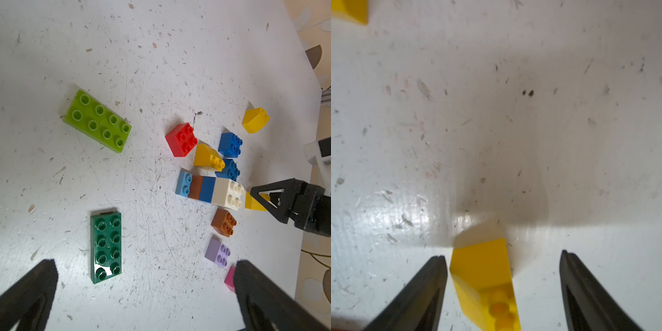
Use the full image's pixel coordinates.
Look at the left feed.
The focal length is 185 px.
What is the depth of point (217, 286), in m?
0.325
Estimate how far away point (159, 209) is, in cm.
24.4
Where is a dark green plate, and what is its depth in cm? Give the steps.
Position in the image: (106, 246)
Opposite edges: (91, 246), (121, 246)
Size in the image = 121 - 91 = 30 px
Physical size ≈ 3.3 cm
Distance = focal length * physical size / size in the image = 185 * 3.3 / 30 = 20.4 cm
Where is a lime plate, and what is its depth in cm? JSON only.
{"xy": [97, 123], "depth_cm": 18.1}
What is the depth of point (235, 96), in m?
0.338
